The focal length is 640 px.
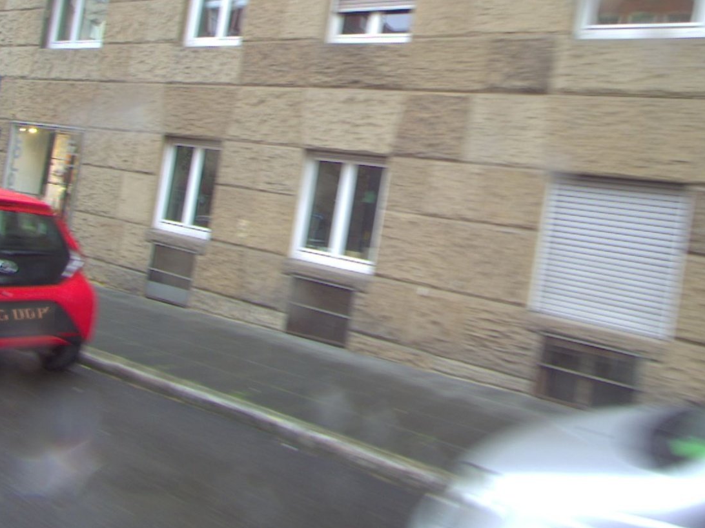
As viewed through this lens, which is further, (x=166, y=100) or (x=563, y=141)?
(x=166, y=100)

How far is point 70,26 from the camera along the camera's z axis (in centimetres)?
1306

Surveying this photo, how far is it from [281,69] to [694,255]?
574cm

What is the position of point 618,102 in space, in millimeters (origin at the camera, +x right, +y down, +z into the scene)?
(2604, -1533, 5932)

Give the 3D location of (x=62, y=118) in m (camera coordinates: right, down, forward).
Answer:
(-5.06, -2.49, 11.94)

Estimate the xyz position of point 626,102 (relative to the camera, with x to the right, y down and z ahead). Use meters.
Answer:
(2.67, -1.52, 5.89)

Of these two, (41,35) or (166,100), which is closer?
(166,100)

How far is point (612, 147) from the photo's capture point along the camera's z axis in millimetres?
5917

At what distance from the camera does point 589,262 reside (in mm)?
6162

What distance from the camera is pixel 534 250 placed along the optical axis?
638 centimetres

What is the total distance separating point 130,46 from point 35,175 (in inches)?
161

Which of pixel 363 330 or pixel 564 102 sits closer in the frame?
pixel 564 102

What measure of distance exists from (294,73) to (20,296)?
4613 millimetres

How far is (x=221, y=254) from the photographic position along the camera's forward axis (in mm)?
9214

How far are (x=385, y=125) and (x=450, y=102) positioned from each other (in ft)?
2.96

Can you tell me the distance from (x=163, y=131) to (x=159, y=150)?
0.29 meters

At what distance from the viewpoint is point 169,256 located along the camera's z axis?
33.1 ft

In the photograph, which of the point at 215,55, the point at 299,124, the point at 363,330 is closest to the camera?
the point at 363,330

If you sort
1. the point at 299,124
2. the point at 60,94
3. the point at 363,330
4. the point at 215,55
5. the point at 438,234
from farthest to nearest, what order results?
the point at 60,94 > the point at 215,55 > the point at 299,124 > the point at 363,330 > the point at 438,234

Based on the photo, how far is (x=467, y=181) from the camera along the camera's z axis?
6901mm

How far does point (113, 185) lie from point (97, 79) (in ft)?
6.35

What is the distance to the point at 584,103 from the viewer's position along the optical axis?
614cm

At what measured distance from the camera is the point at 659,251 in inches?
226
